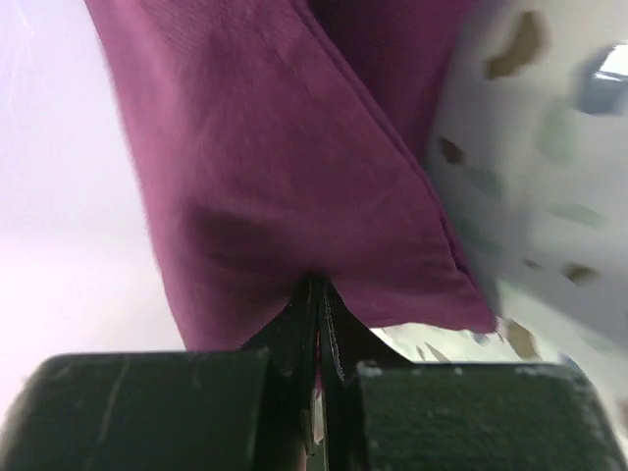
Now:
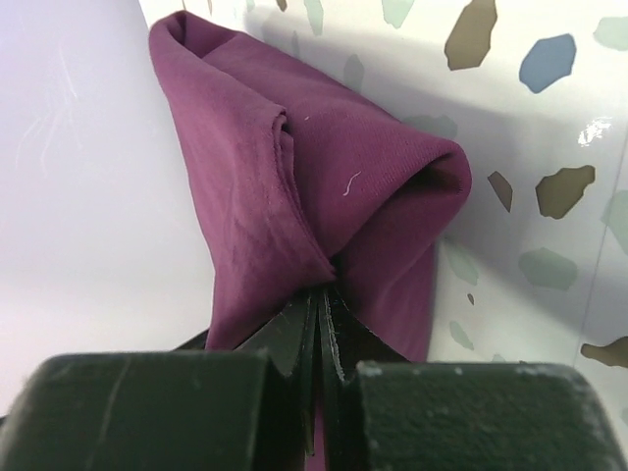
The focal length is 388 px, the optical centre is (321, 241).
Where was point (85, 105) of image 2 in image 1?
[43, 42]
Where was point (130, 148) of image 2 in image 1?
[98, 88]
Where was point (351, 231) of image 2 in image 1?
moved
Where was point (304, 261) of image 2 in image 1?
moved
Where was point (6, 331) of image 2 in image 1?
[5, 284]
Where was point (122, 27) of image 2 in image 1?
out of view
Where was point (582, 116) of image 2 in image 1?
out of view
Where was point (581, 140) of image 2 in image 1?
out of view
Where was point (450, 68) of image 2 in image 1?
out of view
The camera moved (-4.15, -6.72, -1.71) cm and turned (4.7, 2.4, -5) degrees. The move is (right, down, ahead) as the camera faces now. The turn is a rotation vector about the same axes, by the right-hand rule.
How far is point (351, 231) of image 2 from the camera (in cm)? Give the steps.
In image 1: it moved, so can't triangulate
Estimated depth: about 10.6 cm
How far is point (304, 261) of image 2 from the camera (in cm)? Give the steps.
In image 1: it moved, so can't triangulate
Estimated depth: about 10.7 cm
